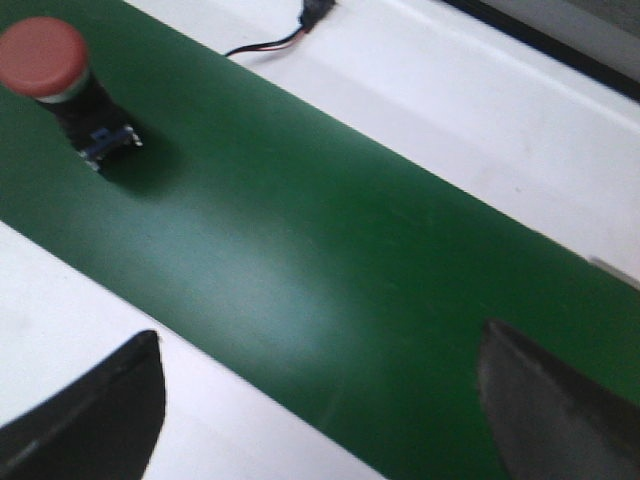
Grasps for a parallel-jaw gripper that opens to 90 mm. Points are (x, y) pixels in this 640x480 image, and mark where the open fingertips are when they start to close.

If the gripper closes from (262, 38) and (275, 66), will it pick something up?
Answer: Yes

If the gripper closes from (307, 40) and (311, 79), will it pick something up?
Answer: No

